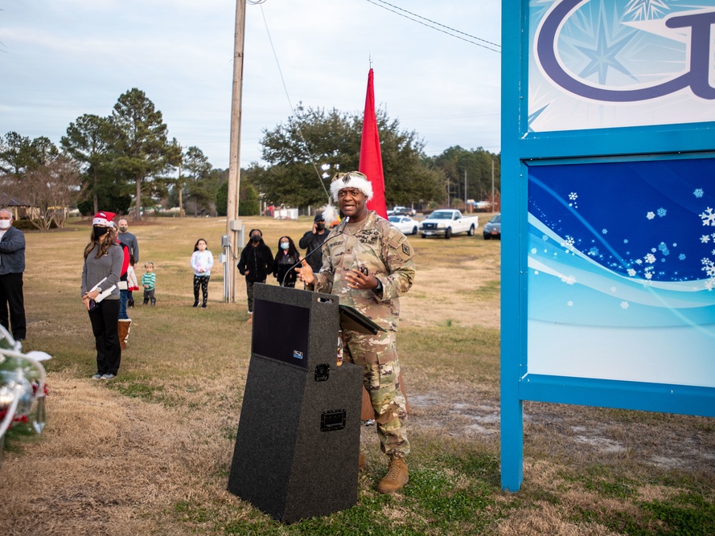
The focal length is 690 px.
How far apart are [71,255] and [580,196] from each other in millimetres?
29905

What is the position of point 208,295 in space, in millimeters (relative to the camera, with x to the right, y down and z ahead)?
(-3840, 706, 17903)

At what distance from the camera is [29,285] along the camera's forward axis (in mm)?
18614

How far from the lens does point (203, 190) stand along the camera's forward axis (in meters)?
72.9

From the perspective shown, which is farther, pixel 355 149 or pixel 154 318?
pixel 355 149

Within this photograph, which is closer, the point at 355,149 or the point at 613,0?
the point at 613,0

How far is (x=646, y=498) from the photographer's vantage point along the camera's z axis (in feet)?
14.0

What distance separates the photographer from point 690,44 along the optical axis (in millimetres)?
3744

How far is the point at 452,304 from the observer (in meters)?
16.9

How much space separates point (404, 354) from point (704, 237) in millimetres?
5950

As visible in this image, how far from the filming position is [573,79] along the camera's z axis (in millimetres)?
4021

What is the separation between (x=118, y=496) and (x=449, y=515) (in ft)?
6.56

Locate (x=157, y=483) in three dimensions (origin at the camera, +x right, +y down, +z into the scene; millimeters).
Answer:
(-1281, 1379, 4440)

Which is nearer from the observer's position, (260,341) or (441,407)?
(260,341)

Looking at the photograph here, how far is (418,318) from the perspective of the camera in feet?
45.6

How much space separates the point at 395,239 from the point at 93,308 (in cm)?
422

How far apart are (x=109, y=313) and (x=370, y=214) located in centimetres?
408

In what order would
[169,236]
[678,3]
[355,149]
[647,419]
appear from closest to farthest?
1. [678,3]
2. [647,419]
3. [355,149]
4. [169,236]

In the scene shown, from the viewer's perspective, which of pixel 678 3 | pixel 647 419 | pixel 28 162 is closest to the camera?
pixel 678 3

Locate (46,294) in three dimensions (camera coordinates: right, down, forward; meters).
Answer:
(-7.34, 0.63, 16.39)

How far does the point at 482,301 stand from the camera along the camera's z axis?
58.2 ft

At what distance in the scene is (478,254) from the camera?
107 ft

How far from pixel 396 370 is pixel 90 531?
1938 mm
